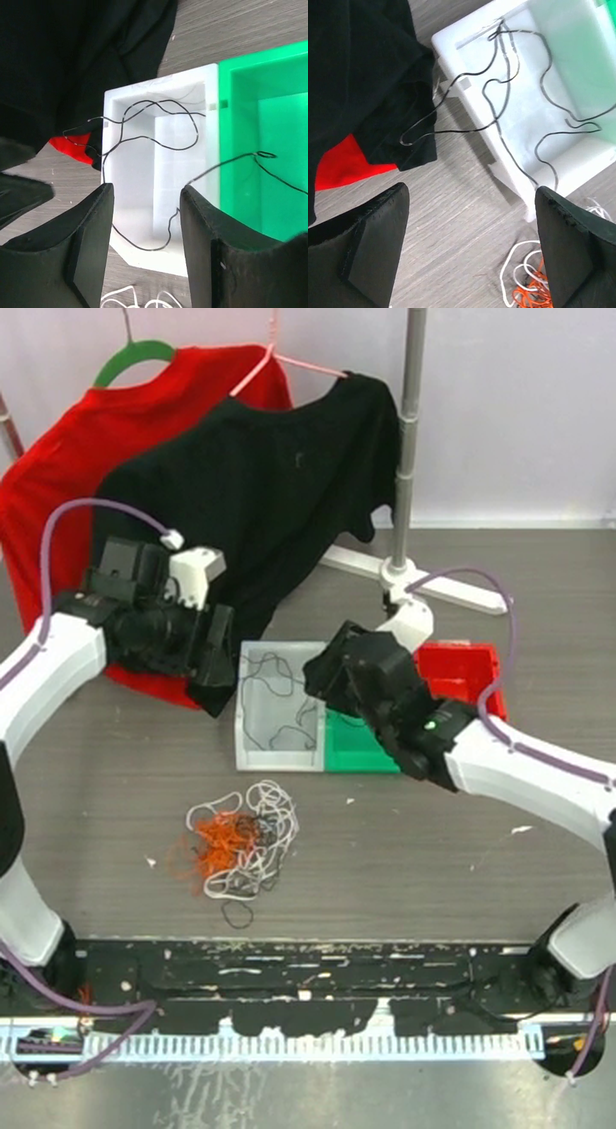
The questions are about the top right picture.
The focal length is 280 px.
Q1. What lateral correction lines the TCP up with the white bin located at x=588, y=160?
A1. 11.0 cm to the right or so.

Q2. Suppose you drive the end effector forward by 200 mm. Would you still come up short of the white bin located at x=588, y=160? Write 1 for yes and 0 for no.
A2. 0

